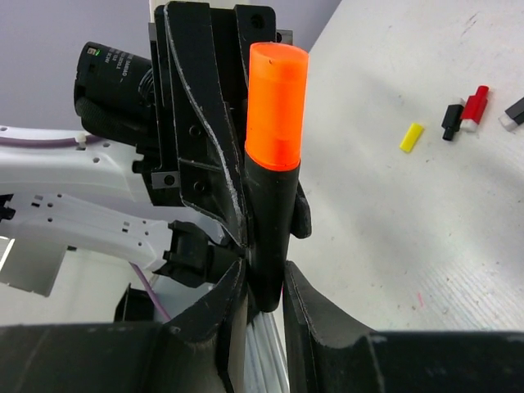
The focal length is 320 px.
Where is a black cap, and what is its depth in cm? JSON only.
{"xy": [452, 121], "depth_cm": 29.9}
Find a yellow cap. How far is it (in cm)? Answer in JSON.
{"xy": [412, 137], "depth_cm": 34.1}
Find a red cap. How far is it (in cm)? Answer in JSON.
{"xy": [475, 106], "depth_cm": 28.6}
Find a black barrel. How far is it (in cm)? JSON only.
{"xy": [270, 229], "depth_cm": 11.3}
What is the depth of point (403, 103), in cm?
37.4
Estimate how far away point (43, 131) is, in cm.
30.7
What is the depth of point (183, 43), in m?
0.147
